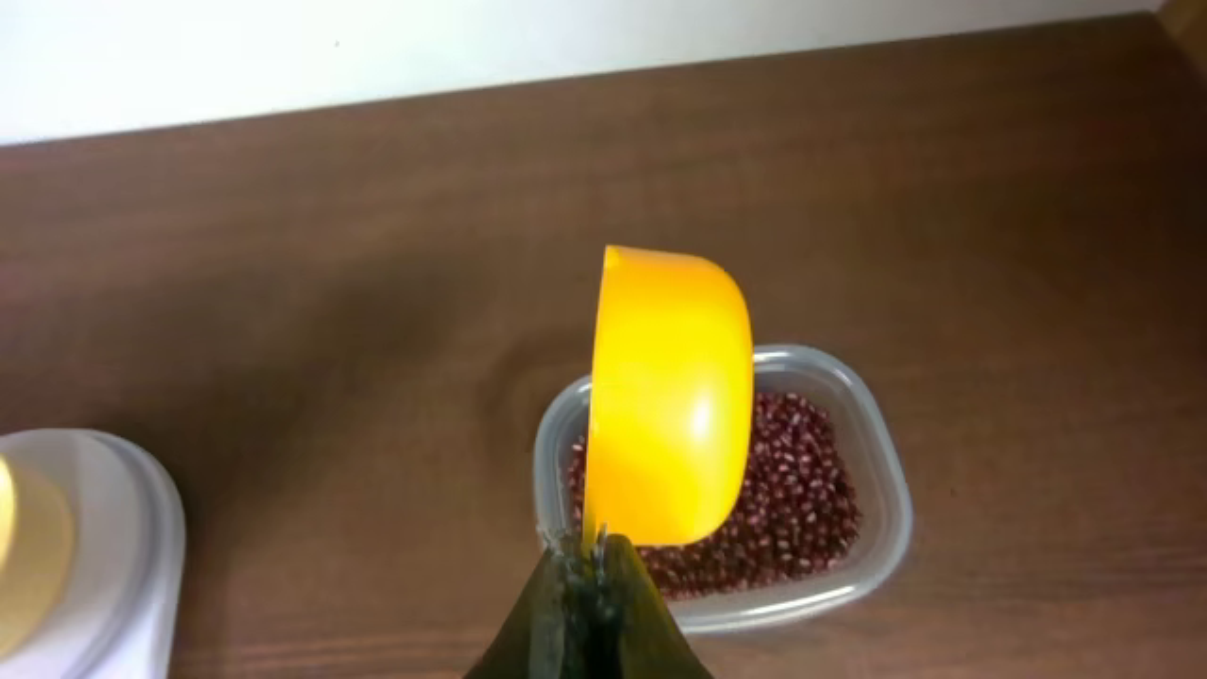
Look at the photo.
In this image, the depth of the yellow scoop at pixel (x=672, y=370) is roughly 4.4 in.
The longest side of the yellow scoop at pixel (x=672, y=370) is approximately 2.3 in.
Side to side, the width of the yellow scoop at pixel (x=672, y=370) is about 1.2 in.
